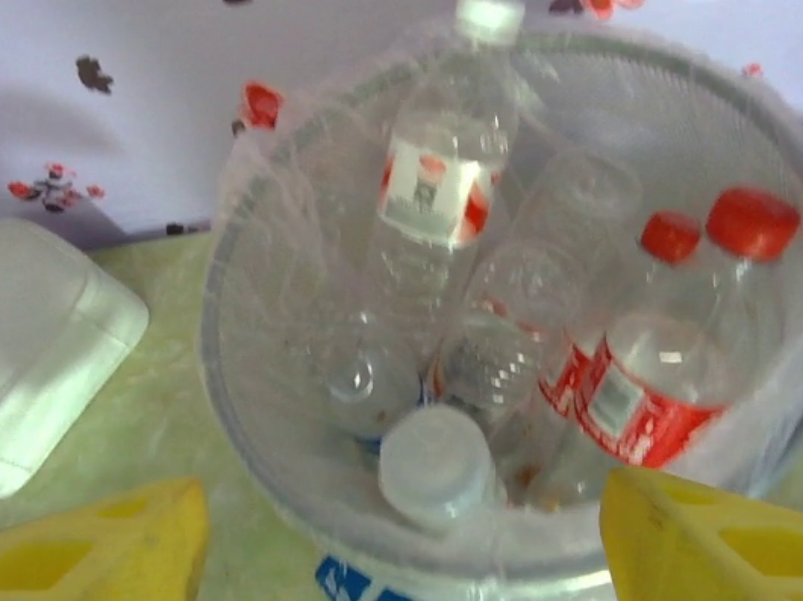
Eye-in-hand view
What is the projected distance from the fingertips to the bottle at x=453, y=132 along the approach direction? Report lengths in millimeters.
232 mm ahead.

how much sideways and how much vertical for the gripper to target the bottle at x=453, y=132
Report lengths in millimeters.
Slide 29 mm right and 10 mm up.

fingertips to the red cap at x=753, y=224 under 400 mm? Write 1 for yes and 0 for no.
1

